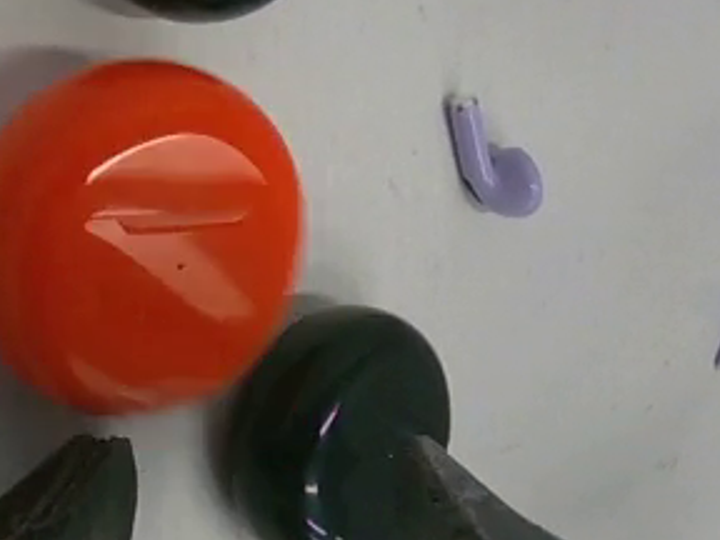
the spot at x=211, y=283 vs the spot at x=396, y=116, which is further away
spot at x=396, y=116
Is the spot at x=528, y=121 nearer to the point the photo was taken from than the spot at x=346, y=401?
No.
Estimate how far from the lens the spot at x=293, y=88 is. Report lengths in cm.
17.4
